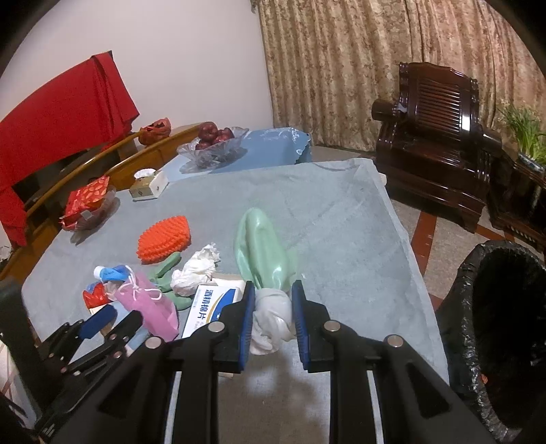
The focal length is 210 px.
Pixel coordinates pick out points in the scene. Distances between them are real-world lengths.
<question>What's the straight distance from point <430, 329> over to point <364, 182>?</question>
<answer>approx. 0.309m</answer>
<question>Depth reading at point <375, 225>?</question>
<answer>approx. 0.309m</answer>
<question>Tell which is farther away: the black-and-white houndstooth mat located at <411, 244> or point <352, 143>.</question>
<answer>not in this picture</answer>
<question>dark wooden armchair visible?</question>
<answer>yes</answer>
